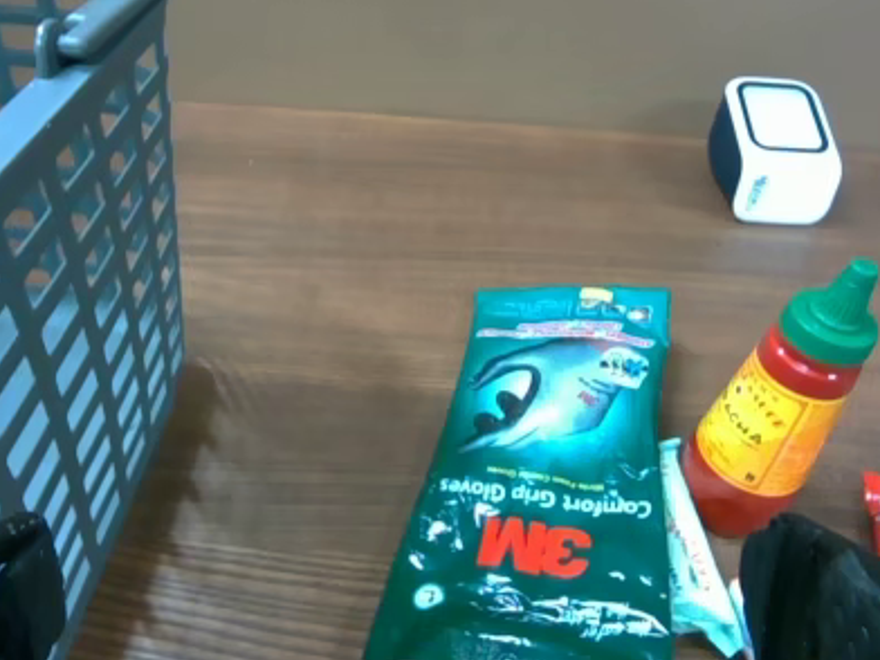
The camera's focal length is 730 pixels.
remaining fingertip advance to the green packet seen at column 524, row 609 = 18 centimeters
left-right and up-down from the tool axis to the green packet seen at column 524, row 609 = right: 5 centimeters; down: 22 centimeters
